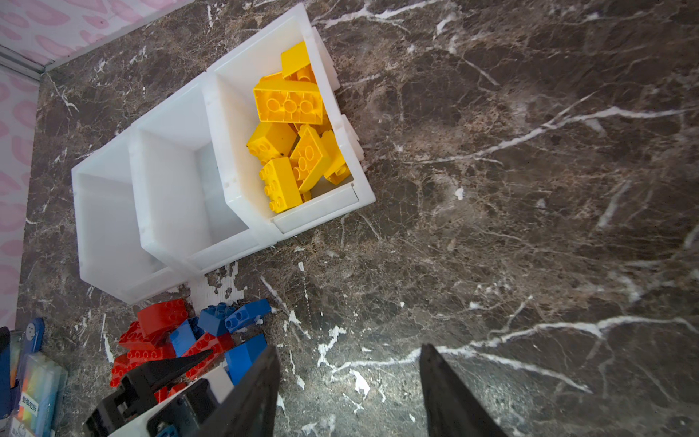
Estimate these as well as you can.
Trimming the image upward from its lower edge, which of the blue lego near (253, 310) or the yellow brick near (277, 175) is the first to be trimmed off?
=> the blue lego
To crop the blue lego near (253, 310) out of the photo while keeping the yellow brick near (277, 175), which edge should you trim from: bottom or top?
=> bottom
